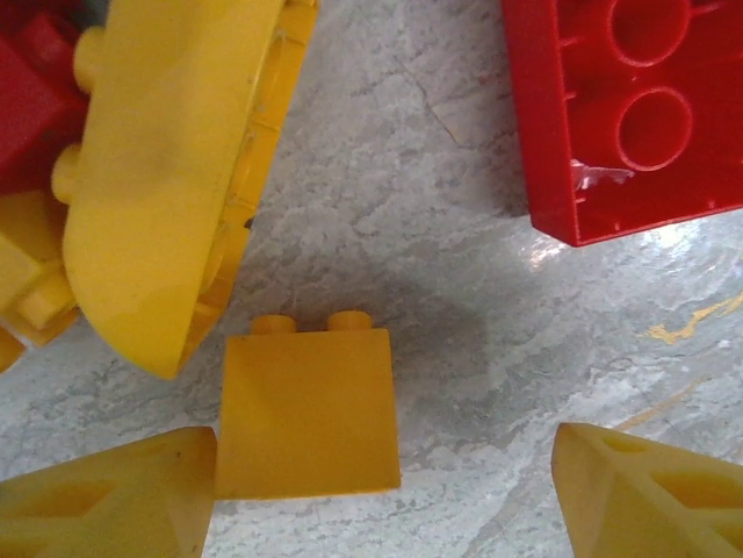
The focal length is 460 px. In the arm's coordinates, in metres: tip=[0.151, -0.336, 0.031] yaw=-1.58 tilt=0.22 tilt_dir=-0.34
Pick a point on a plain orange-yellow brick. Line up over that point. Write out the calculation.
Plain orange-yellow brick: pixel (308, 412)
Spot straight below the gripper: (383, 451)
Offset right in the picture ≈ -0.014 m
Offset up in the picture ≈ 0.013 m
Picture right, in the arm's axes = (cos(yaw), sin(yaw)) = (cos(-1.58), sin(-1.58)) = (-0.009, -1.000)
Picture up, in the arm's axes = (-sin(yaw), cos(yaw)) = (1.000, -0.009)
Move = offset right * picture right + offset up * picture up = -0.014 * (-0.009, -1.000) + 0.013 * (1.000, -0.009) = (0.013, 0.014) m
New position = tip + move = (0.151, -0.336) + (0.013, 0.014) = (0.164, -0.322) m
Length of the move = sqrt(0.013^2 + 0.014^2) = 0.019 m
Lined up to begin with (within 0.02 m)? 0.019 < 0.02, so yes
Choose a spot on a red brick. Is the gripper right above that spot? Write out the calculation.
Red brick: pixel (633, 116)
Spot straight below the gripper: (383, 451)
Offset right in the picture ≈ 0.041 m
Offset up in the picture ≈ 0.063 m
Picture right, in the arm's axes = (cos(yaw), sin(yaw)) = (cos(-1.58), sin(-1.58)) = (-0.009, -1.000)
Picture up, in the arm's axes = (-sin(yaw), cos(yaw)) = (1.000, -0.009)
Move = offset right * picture right + offset up * picture up = 0.041 * (-0.009, -1.000) + 0.063 * (1.000, -0.009) = (0.063, -0.042) m
New position = tip + move = (0.151, -0.336) + (0.063, -0.042) = (0.214, -0.378) m
Length of the move = sqrt(0.063^2 + (-0.042)^2) = 0.076 m
Lined up (within 0.02 m)? 0.076 >= 0.02, so no
